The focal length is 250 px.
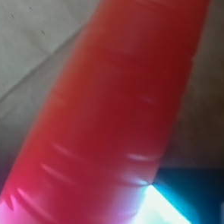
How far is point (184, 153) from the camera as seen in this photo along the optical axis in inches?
4.77

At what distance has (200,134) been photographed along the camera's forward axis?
0.121 metres

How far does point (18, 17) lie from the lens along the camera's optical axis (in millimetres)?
80

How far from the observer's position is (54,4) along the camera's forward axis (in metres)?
0.083

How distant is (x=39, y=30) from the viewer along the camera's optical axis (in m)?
0.083

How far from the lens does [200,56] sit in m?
0.109

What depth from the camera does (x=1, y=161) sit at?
0.298ft

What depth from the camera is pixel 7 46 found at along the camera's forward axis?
0.081 m

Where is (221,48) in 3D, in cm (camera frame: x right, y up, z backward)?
(4.4, 2.6, -11.1)
